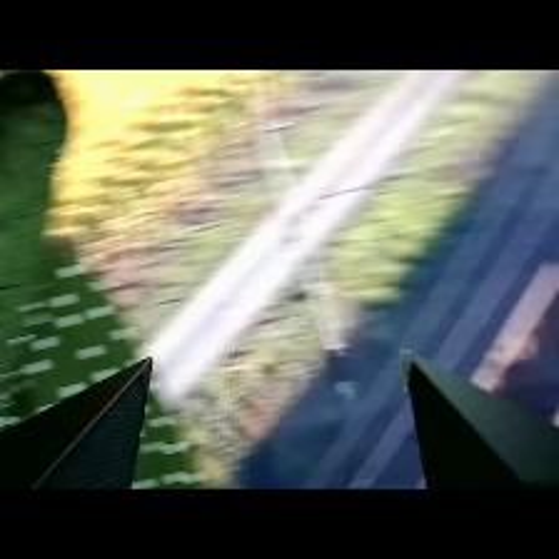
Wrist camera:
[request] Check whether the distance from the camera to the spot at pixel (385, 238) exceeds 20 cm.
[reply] Yes.
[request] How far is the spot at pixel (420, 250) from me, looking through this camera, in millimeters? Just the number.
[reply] 303
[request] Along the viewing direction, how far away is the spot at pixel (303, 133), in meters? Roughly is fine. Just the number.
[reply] 0.29
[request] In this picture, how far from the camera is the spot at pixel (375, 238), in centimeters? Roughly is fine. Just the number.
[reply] 30
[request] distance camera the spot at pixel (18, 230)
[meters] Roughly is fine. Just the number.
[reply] 0.29
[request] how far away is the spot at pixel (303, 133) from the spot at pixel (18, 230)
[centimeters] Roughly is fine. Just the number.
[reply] 15
